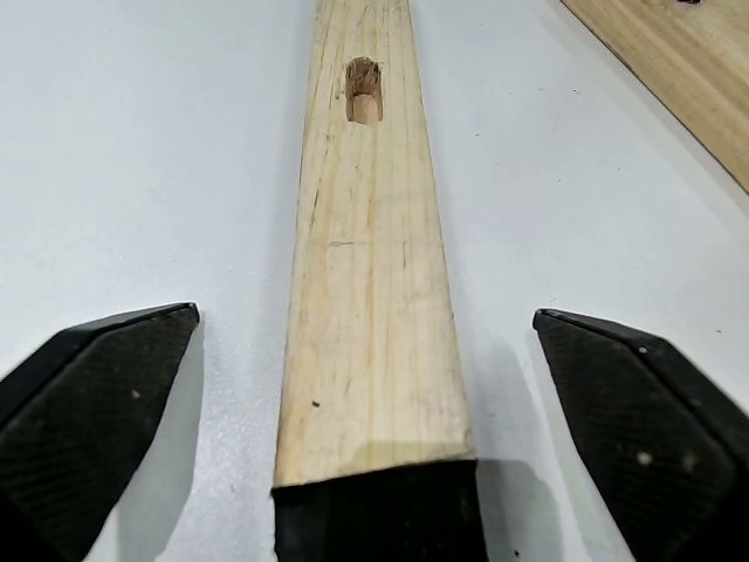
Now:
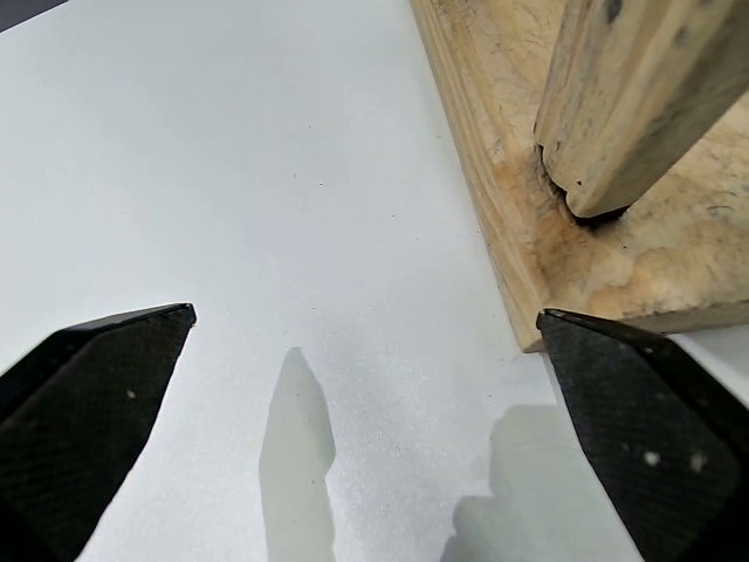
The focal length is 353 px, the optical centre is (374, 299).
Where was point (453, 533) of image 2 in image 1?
[460, 440]
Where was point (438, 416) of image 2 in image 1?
[475, 323]
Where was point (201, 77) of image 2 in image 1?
out of view
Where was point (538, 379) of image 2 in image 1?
hidden
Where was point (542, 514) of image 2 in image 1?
[561, 455]
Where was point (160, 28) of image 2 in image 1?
out of view
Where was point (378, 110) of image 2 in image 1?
[491, 32]
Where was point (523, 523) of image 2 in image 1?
[539, 457]
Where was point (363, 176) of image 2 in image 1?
[460, 79]
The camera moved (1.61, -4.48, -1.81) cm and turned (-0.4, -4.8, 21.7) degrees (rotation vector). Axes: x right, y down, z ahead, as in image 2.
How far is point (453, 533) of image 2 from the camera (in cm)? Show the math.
Match in image 1: (460, 440)
Lens distortion: small
Corrected for the turn = (460, 440) rotated by (0.4, 4.8, -21.7) degrees = (539, 393)
Parallax in y = 393 - 533 = -140 px
Pixels from centre = 393 - 299 = 94 px
Depth = (focal length * move down - pixels from centre * move ahead) / parallax = (353 * (-4.48) - 94 * (-1.81)) / (-140) = (-1581.44 - (-170.14)) / (-140) = -1411.3 / (-140) = 10.1 cm
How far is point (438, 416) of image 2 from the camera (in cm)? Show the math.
Match in image 1: (475, 323)
Lens distortion: small
Corrected for the turn = (475, 323) rotated by (0.4, 4.8, -21.7) degrees = (508, 275)
Parallax in y = 275 - 416 = -141 px
Pixels from centre = 275 - 299 = -24 px
Depth = (focal length * move down - pixels from centre * move ahead) / parallax = (353 * (-4.48) - (-24) * (-1.81)) / (-141) = (-1581.44 - 43.44) / (-141) = -1624.88 / (-141) = 11.5 cm
